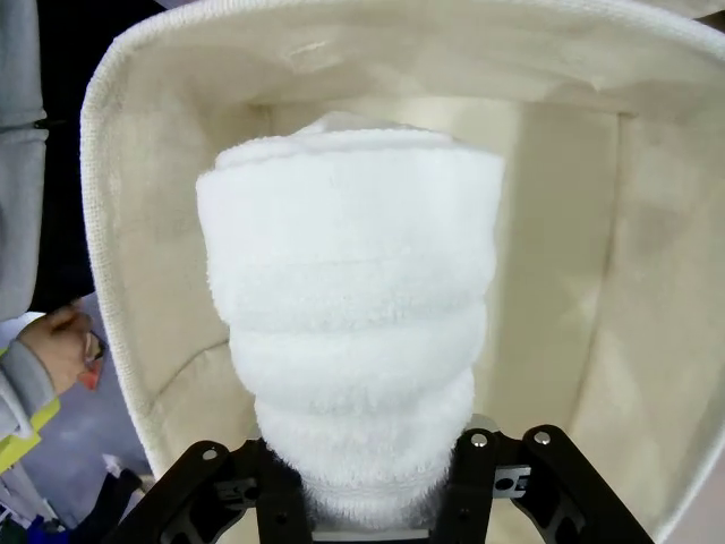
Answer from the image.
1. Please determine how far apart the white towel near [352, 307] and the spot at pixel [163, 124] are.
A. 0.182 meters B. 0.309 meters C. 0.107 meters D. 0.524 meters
C
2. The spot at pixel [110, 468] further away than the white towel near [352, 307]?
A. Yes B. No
A
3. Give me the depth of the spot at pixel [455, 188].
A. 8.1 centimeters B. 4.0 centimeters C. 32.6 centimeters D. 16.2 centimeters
A
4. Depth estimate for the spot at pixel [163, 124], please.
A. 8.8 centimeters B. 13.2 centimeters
B
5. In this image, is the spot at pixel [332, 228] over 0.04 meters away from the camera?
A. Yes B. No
A
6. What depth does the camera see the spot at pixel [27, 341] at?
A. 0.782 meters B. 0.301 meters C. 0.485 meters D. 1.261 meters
B
